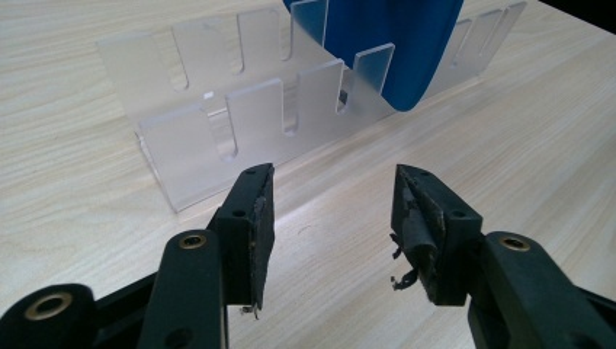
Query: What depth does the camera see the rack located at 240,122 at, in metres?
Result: Approx. 0.153 metres.
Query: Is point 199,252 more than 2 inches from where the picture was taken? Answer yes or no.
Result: Yes.
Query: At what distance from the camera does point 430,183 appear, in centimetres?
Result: Approx. 9.1 centimetres.
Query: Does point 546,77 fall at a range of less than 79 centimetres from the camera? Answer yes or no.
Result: Yes.
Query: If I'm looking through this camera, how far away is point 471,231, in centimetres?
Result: Approx. 7.3 centimetres.
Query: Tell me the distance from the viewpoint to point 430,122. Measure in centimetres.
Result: Approx. 24.9 centimetres.
